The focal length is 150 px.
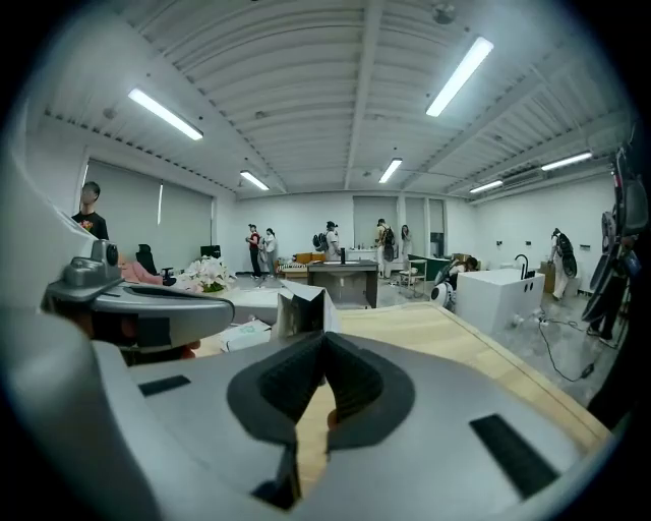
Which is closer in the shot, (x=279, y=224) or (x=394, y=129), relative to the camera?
(x=394, y=129)

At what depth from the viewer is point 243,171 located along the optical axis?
2664 millimetres

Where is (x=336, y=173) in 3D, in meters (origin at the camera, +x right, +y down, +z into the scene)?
(0.325, -2.250, 3.748)

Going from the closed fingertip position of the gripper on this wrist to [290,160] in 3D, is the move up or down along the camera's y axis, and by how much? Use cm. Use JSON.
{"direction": "up", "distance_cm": 221.5}

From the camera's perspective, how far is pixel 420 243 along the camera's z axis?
4452 millimetres

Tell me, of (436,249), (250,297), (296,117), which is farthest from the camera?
(436,249)

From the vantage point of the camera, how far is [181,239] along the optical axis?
2.96m

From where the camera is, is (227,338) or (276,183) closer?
(227,338)

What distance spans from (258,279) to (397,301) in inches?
142.85

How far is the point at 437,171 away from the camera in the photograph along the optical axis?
300.8 centimetres

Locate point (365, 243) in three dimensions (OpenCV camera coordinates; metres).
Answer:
(1.258, -0.453, 4.521)

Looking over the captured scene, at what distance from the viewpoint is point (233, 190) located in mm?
4451

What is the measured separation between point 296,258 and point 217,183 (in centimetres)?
329.0

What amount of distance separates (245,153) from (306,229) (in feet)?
8.48

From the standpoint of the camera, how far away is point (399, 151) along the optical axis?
2573mm

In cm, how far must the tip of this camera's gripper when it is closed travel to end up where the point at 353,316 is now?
39.4

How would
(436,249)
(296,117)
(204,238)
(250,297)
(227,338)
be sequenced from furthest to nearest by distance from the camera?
1. (436,249)
2. (204,238)
3. (296,117)
4. (250,297)
5. (227,338)

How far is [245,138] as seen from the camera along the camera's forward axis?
6.870ft

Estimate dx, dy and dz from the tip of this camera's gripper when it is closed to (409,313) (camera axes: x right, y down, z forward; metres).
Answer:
(0.287, 0.128, 0.344)

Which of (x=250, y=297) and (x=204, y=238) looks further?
(x=204, y=238)

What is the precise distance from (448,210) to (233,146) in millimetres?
6016

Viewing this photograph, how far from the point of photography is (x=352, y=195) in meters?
4.34

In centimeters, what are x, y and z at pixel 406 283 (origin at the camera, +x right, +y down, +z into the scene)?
(177.6, 53.1, 306.0)

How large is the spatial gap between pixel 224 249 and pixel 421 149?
18.953 ft

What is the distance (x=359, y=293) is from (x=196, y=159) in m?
4.04

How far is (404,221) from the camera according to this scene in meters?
4.36

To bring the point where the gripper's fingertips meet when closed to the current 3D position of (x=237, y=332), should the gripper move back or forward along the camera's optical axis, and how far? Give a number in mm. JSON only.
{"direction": "forward", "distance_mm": 204}
